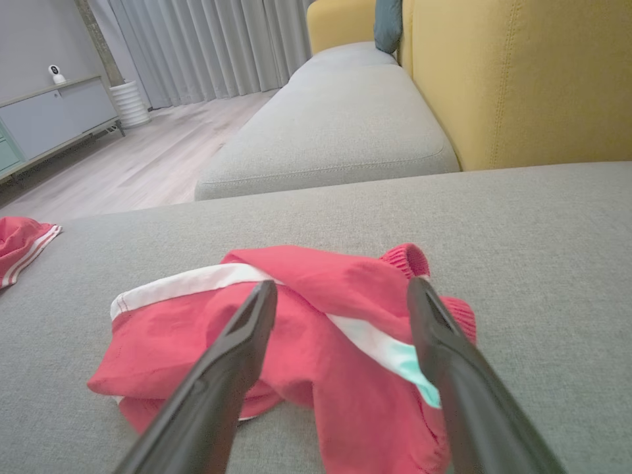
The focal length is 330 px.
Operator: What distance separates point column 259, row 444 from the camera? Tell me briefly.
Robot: Point column 259, row 444 sits about 18.8 centimetres away.
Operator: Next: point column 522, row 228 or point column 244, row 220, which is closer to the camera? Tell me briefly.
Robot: Point column 522, row 228, I think.
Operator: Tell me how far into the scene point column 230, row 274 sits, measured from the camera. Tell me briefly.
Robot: The depth is 23.6 centimetres.
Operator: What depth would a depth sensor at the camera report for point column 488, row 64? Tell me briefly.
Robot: The camera is 49.7 centimetres from point column 488, row 64.
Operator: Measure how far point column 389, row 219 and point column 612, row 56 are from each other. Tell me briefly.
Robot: Somewhere around 40.9 centimetres.
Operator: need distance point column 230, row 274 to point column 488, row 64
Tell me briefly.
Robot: ~51.1 centimetres
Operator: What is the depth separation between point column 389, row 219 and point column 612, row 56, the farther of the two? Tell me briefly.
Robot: Depth difference is 7.5 centimetres.
